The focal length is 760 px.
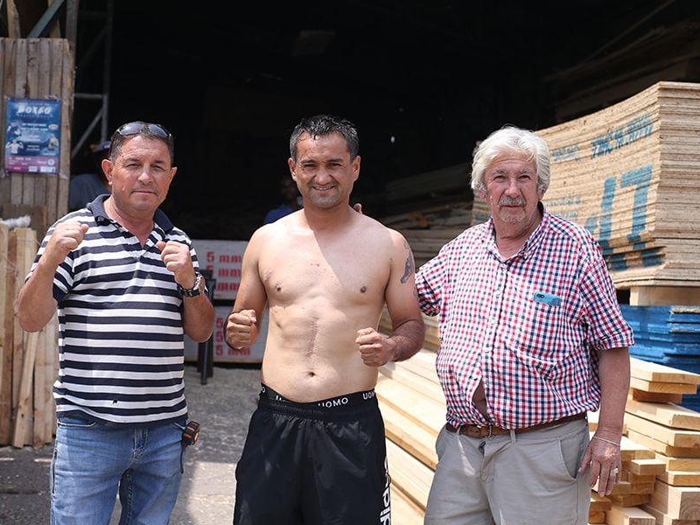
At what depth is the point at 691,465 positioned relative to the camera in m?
3.29

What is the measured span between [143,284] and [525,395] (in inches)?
57.2

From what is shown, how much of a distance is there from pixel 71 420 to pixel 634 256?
341 cm

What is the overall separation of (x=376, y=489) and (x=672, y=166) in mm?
2697

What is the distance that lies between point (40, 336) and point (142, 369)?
11.7 feet

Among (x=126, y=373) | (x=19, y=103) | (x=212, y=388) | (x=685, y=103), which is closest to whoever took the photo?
(x=126, y=373)

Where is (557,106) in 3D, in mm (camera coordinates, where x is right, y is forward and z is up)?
(2989, 11041, 2248)

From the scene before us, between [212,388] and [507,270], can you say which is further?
[212,388]

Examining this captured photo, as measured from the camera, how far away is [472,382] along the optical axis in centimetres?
281

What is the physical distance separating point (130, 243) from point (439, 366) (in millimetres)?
1270

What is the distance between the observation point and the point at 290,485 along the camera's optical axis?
2.80m

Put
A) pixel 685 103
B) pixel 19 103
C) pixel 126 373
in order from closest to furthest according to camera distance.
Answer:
pixel 126 373 < pixel 685 103 < pixel 19 103

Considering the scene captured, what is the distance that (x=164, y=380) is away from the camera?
9.30 ft

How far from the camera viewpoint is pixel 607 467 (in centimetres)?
271

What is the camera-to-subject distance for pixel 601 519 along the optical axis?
332 centimetres

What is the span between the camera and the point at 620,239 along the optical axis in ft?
15.4

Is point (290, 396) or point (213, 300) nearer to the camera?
point (290, 396)

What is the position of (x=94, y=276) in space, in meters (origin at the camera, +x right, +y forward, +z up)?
(-0.93, 2.76, -0.05)

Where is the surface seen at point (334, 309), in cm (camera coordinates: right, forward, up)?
(-6, 293, -18)

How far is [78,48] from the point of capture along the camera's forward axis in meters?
11.0

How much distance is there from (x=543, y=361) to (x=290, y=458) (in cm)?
99

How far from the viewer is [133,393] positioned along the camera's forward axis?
2756mm

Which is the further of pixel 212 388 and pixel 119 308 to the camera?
pixel 212 388
